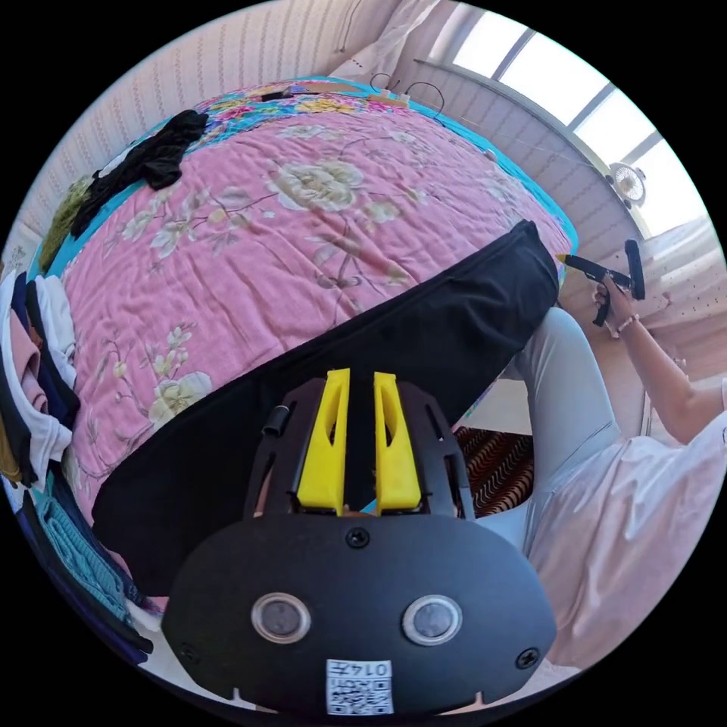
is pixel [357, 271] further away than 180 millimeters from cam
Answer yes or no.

yes

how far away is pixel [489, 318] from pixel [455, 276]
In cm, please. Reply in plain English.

The distance from pixel [455, 276] to pixel [489, 318] is 9.8 centimeters.

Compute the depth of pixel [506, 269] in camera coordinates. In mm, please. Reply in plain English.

Relative to the camera, pixel [506, 269] sits at a depth of 370 millimeters.

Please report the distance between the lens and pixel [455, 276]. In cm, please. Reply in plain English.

The distance between the lens and pixel [455, 276] is 33.6 centimeters.

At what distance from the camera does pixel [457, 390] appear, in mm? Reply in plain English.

The distance between the lens and pixel [457, 390] is 307 millimeters.

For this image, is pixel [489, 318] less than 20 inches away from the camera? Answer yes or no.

yes

